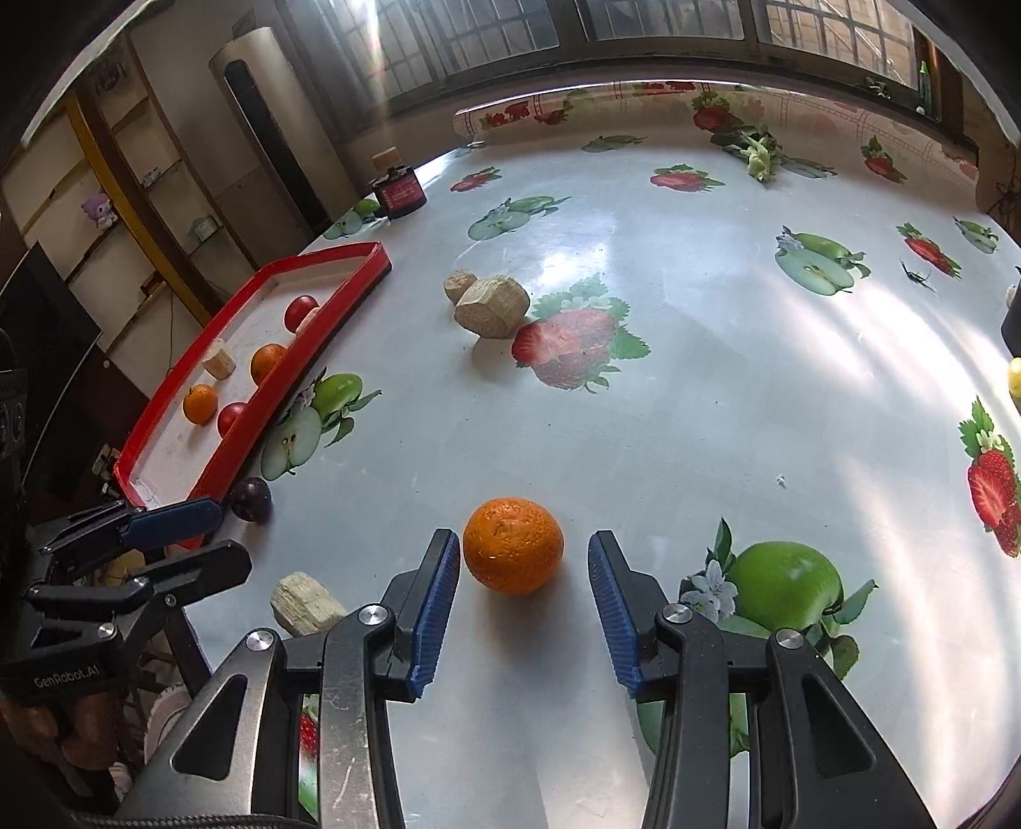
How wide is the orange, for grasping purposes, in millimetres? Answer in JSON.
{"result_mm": 34}
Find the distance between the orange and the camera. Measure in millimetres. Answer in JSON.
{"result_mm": 120}
